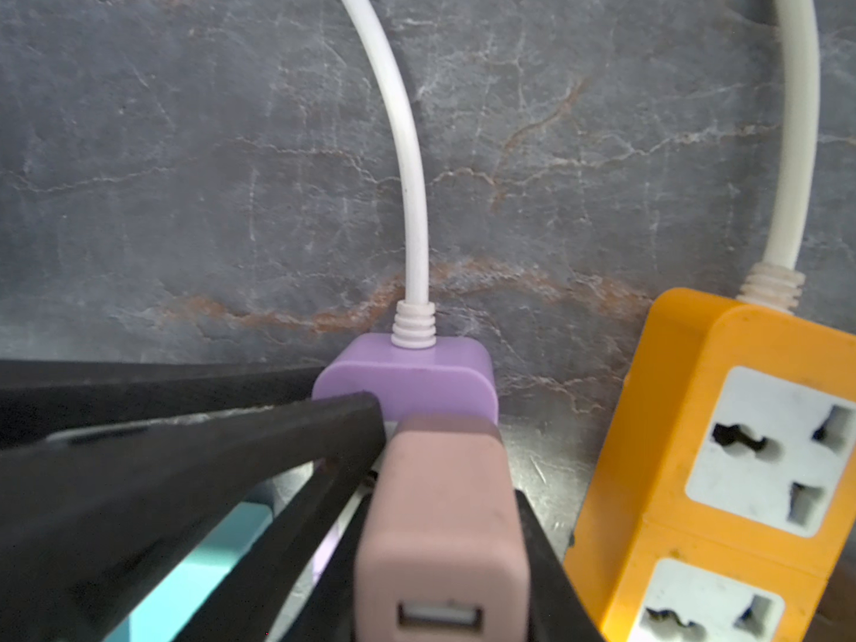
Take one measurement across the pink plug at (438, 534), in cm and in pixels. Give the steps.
Physical size ≈ 2.4 cm
Edge pixels: (362, 534), (522, 534)
Size in pixels = 522 - 362 = 160 px
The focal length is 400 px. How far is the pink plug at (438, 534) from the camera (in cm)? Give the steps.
Distance from the camera = focal length × physical size / size in pixels = 400 × 2.4 / 160 = 6.0 cm
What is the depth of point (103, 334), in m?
0.139
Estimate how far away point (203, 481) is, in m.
0.066
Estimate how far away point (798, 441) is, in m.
0.096
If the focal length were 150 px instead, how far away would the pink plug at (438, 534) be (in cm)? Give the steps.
Distance from the camera = focal length × physical size / size in pixels = 150 × 2.4 / 160 = 2.2 cm
